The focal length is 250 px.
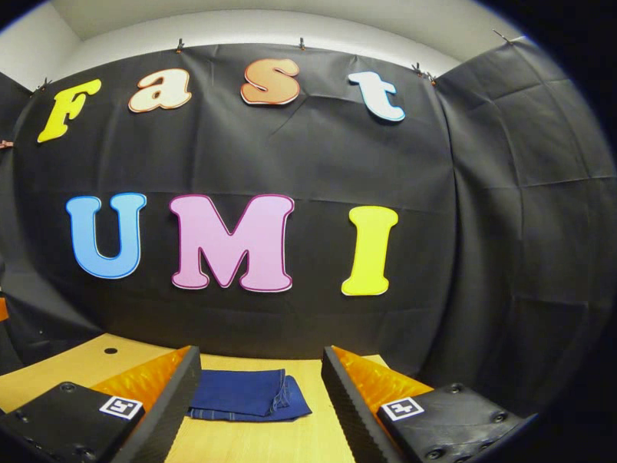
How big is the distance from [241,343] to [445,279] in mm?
752

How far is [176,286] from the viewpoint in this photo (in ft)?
2.17

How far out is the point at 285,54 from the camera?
64.7cm

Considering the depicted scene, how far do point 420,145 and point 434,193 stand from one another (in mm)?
185

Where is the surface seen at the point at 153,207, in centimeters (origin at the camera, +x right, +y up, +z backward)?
(-45.6, 8.6, -62.3)

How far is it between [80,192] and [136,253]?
13.86 inches

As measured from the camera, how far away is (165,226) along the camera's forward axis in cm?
63.5

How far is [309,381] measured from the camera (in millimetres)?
619

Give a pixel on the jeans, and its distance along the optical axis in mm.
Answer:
(248,396), 486 mm

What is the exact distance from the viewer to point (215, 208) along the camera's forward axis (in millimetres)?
649

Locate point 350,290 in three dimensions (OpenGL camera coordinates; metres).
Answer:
(0.133, -0.201, -0.726)

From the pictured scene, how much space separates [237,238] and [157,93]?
642 mm

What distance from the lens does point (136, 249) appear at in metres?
0.62

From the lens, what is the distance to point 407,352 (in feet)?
2.58

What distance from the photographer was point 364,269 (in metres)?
0.72
